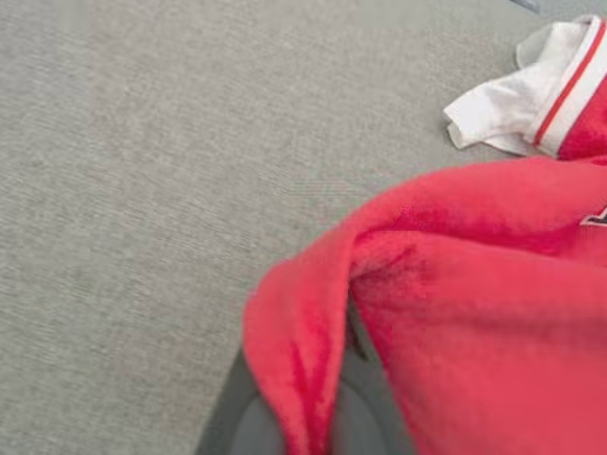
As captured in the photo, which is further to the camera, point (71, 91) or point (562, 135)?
point (562, 135)

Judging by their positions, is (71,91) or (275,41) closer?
(71,91)

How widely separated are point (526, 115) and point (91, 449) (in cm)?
24.8

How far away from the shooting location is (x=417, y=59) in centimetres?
30.5

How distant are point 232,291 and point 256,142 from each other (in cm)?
7.6

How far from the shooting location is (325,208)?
0.23 metres

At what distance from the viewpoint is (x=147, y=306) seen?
18.5cm

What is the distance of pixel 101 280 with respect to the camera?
0.607 feet

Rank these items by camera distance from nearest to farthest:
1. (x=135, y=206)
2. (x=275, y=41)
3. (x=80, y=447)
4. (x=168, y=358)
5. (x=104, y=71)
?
(x=80, y=447) < (x=168, y=358) < (x=135, y=206) < (x=104, y=71) < (x=275, y=41)

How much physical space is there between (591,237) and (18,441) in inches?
9.34

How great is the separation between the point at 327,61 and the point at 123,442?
21.3cm

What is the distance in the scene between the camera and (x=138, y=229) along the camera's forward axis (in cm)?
19.9

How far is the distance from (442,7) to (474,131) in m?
0.13

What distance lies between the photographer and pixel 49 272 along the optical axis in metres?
0.18

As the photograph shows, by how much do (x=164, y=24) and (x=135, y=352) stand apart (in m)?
0.17

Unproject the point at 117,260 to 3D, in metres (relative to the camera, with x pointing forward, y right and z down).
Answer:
(0.190, -0.070, 0.012)

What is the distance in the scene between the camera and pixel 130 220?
200mm

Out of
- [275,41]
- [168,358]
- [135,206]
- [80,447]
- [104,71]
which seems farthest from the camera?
[275,41]

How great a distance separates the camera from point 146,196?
8.13 inches

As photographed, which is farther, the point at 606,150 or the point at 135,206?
the point at 606,150

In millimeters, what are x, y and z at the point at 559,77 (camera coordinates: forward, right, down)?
(262, 130, -76)

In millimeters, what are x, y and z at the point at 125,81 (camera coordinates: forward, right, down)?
(234, -81, -67)

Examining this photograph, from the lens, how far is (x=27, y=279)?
17.8 cm
